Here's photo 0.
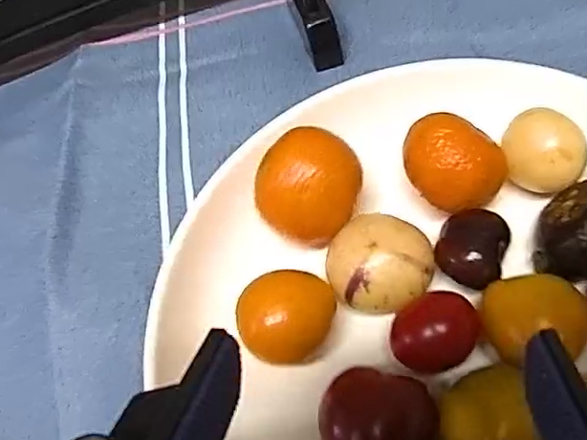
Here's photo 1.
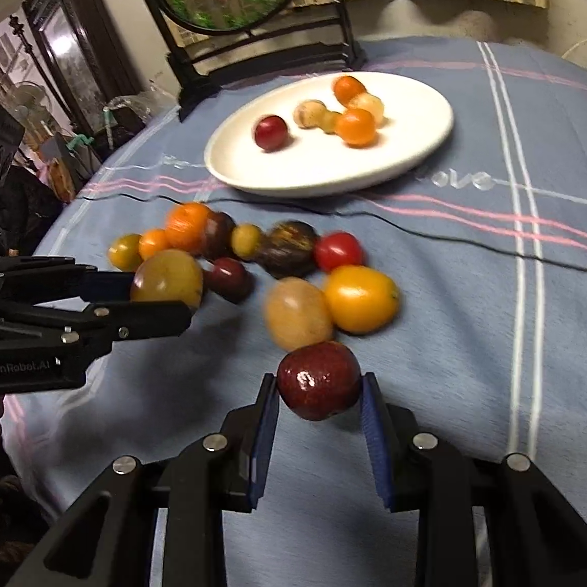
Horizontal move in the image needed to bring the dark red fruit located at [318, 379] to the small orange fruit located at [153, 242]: left.
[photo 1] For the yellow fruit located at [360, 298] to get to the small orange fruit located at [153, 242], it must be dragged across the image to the left.
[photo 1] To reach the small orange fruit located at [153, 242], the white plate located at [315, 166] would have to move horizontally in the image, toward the left.
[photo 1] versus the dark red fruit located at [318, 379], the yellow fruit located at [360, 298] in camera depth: farther
